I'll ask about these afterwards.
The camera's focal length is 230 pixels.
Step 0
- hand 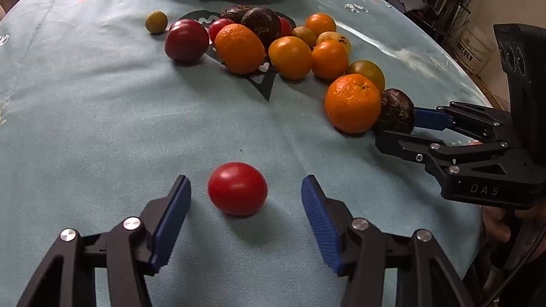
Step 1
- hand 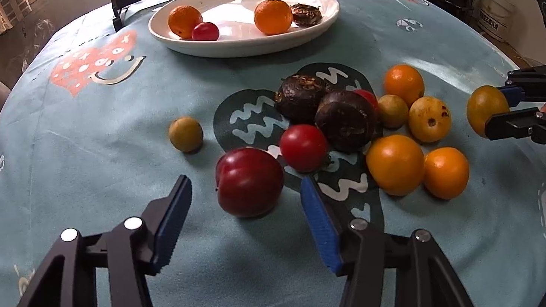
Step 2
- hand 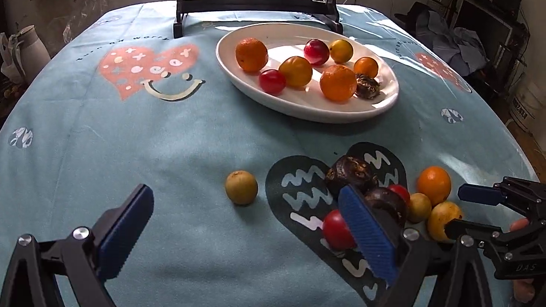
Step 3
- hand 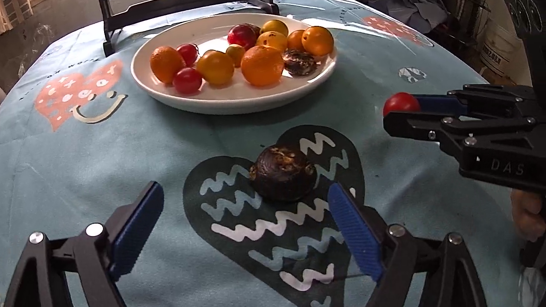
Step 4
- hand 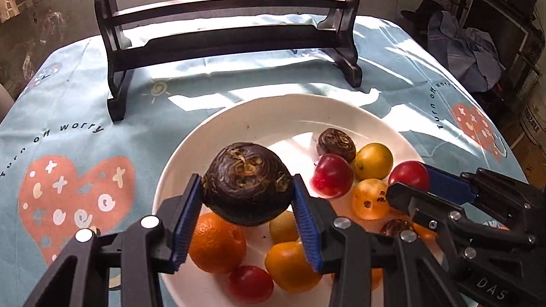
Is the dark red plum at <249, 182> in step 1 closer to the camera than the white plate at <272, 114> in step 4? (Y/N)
Y.
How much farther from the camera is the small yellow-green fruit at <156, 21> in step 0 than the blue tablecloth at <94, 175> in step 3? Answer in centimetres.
4.3 cm.
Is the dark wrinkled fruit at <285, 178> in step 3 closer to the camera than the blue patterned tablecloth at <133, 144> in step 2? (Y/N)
Y.
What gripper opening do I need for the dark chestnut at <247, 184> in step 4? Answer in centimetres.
4.4 cm.
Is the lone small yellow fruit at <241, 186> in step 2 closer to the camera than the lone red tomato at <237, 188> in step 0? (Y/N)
N.
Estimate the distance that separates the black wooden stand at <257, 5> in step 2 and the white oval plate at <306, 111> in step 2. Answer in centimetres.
35.3 cm.
